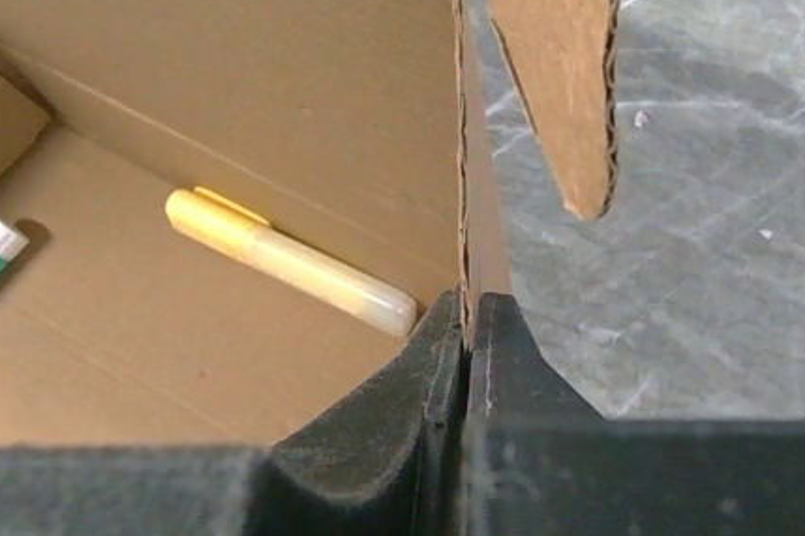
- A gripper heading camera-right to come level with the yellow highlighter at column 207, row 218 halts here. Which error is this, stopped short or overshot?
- Overshot.
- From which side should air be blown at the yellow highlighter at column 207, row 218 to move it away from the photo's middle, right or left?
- Right.
